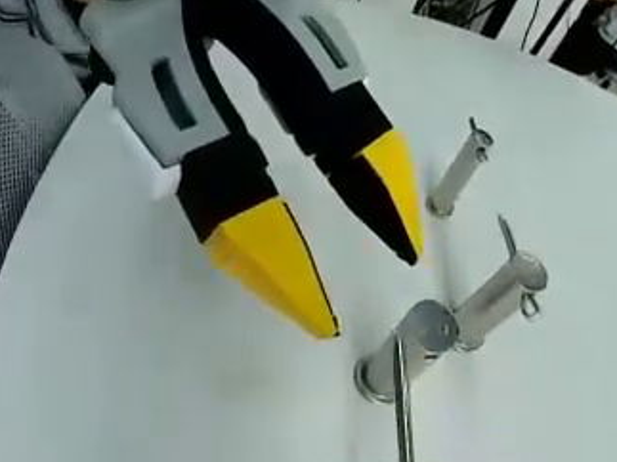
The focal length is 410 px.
* **direct distance the surface at <591, 335>–the surface at <356, 315>:** 0.158 m
* **the surface at <130, 245> depth from viewpoint:** 0.201 m
* **the surface at <149, 258> distance from the surface at <478, 60>:** 0.399 m
* **the surface at <149, 258>/the surface at <581, 132> closer to camera:** the surface at <149, 258>
* **more remote of the surface at <478, 60> and the surface at <591, 335>:** the surface at <478, 60>
* **the surface at <130, 245> to the surface at <581, 132> straight line:** 0.439 m
